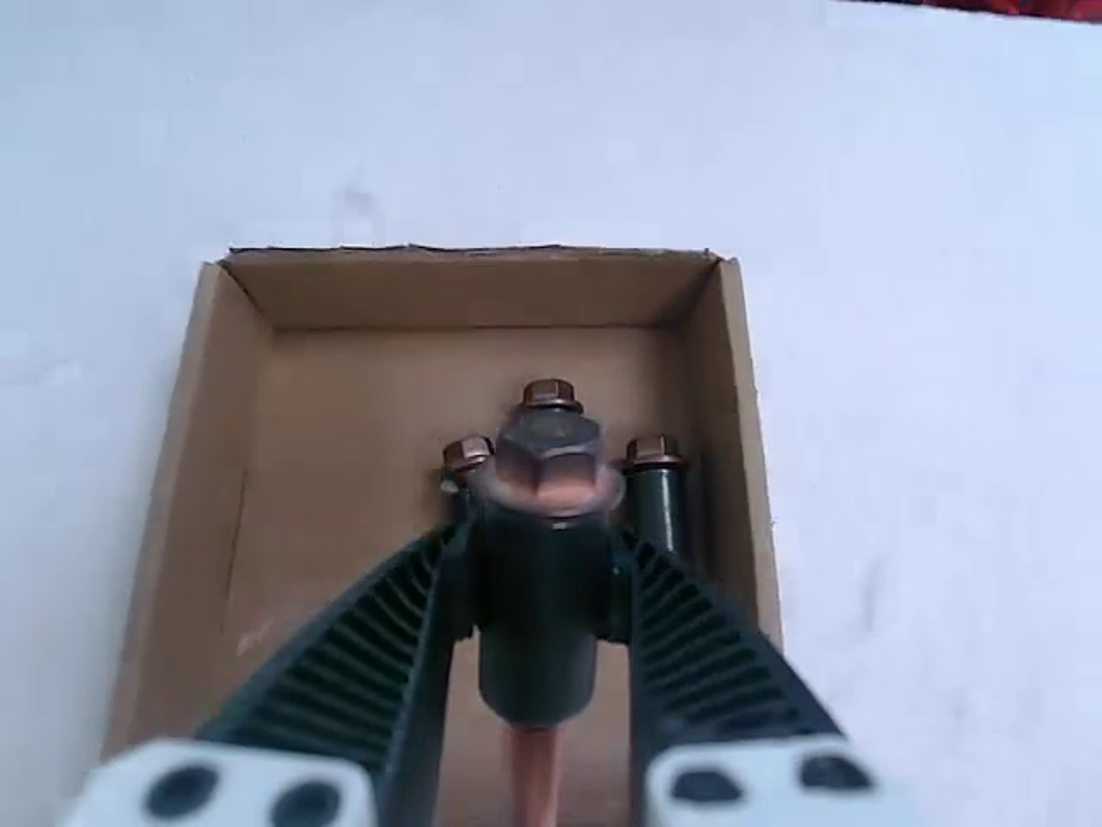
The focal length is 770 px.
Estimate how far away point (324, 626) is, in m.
0.096
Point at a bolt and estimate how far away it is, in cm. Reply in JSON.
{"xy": [553, 395], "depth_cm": 24.1}
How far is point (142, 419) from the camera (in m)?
0.250
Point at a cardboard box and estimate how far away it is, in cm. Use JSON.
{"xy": [334, 366], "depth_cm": 25.1}
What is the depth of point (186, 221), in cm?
27.8
